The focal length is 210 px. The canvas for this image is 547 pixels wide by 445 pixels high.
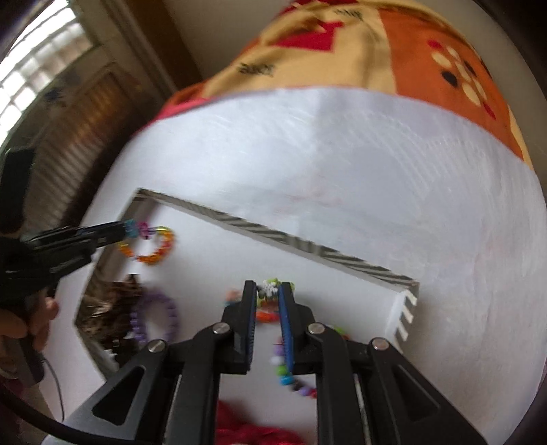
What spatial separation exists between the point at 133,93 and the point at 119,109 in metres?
0.064

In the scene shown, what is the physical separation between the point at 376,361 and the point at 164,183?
29.7cm

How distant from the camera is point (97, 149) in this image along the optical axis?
38.0 cm

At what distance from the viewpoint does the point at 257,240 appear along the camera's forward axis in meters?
0.200

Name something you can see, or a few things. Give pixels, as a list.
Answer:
- purple bracelet (157, 322)

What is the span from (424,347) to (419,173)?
0.155 m

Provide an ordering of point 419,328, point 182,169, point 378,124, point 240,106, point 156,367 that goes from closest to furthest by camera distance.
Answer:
1. point 156,367
2. point 419,328
3. point 378,124
4. point 240,106
5. point 182,169

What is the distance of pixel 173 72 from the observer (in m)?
0.447

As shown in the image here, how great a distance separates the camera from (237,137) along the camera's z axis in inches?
8.69

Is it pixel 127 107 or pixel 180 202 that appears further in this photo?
pixel 127 107

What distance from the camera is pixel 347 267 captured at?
0.502ft

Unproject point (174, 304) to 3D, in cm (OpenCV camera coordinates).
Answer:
(-9.3, 7.3, 19.4)

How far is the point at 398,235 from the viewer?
0.157 metres

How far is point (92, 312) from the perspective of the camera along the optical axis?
19.5 cm

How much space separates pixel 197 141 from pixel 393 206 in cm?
23.9

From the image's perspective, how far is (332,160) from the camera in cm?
17.7

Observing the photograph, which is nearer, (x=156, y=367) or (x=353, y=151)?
(x=156, y=367)

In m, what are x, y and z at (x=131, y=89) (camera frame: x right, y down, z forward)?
(-0.367, -0.398, 0.387)
